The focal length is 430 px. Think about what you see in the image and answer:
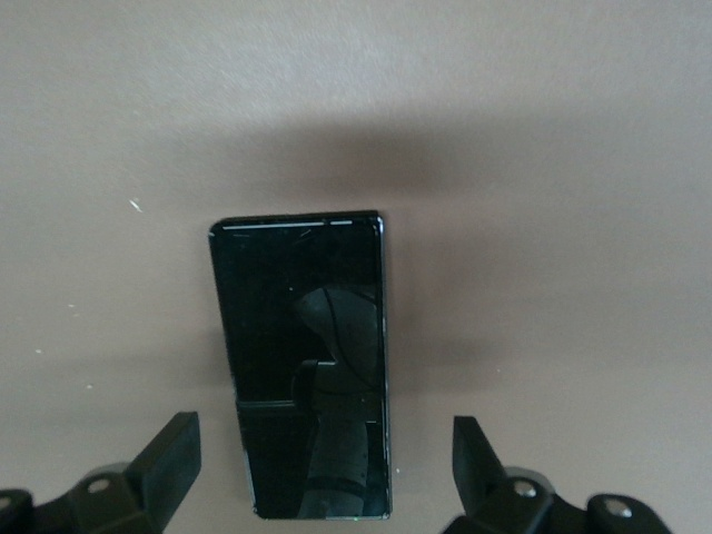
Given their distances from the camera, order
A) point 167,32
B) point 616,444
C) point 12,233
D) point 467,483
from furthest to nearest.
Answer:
point 616,444, point 12,233, point 167,32, point 467,483

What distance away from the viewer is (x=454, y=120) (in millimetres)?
169

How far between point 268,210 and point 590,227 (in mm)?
136

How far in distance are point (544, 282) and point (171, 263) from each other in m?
0.165

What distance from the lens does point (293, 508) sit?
0.220m

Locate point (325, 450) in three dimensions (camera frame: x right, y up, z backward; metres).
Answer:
(-0.016, -0.088, -0.207)

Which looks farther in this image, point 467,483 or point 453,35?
point 453,35

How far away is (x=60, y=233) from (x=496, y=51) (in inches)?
7.57

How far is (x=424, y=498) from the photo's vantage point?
0.761 feet

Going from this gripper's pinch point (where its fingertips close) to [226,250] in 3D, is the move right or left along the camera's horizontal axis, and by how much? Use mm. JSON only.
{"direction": "left", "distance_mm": 43}

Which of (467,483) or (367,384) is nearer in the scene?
(467,483)

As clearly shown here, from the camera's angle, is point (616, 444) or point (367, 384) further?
point (616, 444)

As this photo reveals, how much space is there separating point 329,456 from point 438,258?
110mm

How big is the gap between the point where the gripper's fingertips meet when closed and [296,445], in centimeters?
5.4

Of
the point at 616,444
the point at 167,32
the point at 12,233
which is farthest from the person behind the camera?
the point at 616,444

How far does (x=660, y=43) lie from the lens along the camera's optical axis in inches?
6.22

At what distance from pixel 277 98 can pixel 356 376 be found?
122 millimetres

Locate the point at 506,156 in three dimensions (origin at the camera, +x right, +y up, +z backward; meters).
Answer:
(0.060, 0.045, -0.173)

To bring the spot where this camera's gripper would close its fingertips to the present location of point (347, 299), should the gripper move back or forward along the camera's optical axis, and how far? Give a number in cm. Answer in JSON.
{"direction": "forward", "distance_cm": 1.9}

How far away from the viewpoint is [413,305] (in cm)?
19.6

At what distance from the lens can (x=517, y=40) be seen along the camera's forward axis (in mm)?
158

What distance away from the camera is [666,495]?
0.753ft

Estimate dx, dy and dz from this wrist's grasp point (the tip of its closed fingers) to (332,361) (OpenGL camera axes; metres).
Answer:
(-0.001, 0.019, -0.028)

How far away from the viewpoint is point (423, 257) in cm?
18.8

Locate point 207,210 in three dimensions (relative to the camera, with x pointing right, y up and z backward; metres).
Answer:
(-0.064, 0.024, -0.181)

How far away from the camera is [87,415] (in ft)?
0.700
